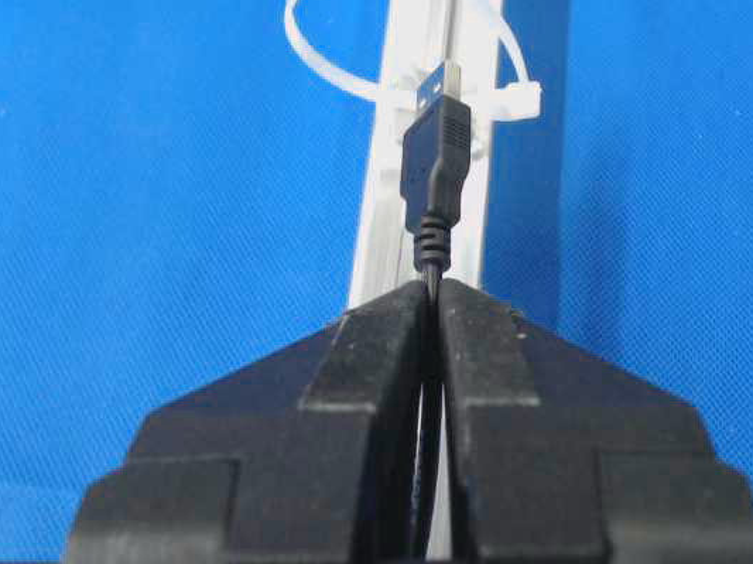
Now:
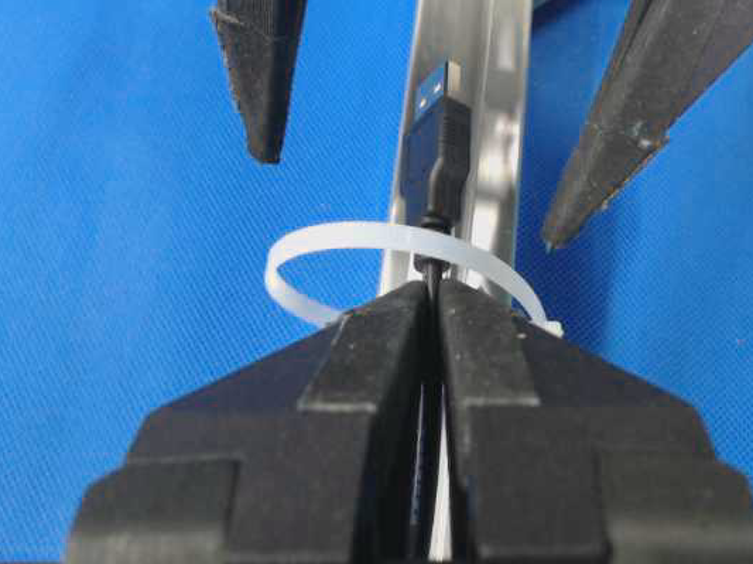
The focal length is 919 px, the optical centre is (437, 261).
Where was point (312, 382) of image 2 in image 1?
on the gripper
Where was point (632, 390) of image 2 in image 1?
on the gripper
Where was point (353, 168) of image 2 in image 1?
out of view
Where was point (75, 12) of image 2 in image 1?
out of view
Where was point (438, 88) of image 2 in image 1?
moved
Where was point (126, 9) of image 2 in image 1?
out of view
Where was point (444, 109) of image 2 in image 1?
moved
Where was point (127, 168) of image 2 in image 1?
out of view
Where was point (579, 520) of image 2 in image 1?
on the gripper
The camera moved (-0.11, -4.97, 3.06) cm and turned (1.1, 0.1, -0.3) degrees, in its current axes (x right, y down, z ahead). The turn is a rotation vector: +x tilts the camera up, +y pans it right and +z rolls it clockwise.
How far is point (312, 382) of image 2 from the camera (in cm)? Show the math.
Same point in image 1: it moves with the camera, so can't triangulate
Depth ~ 10.5 cm
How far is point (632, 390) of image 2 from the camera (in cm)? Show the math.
Same point in image 1: it moves with the camera, so can't triangulate
Depth ~ 10.1 cm
